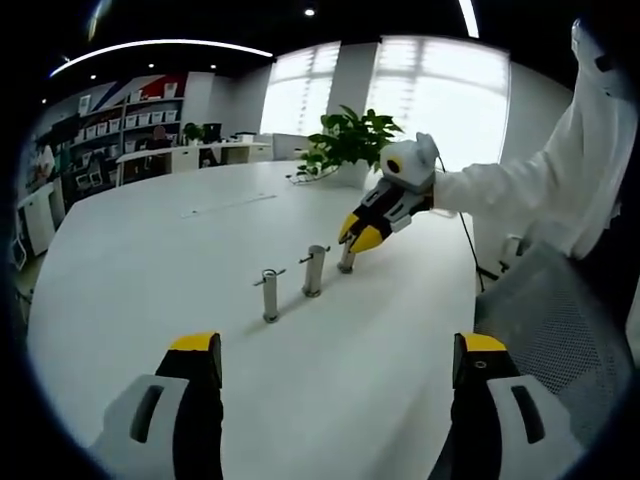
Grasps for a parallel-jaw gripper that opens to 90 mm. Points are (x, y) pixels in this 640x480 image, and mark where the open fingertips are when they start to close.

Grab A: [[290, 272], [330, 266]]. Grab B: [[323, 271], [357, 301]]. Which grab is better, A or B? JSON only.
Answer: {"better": "A", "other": "finger_hits_object"}

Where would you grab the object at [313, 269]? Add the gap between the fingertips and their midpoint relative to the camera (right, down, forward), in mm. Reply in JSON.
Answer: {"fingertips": [[296, 268], [331, 272]], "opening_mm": 44, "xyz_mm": [-25, 32, 259]}

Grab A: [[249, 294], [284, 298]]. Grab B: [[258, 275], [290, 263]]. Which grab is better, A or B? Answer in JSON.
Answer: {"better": "A", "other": "misses"}

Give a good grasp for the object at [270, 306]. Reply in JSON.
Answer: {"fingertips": [[250, 284], [290, 310]]}

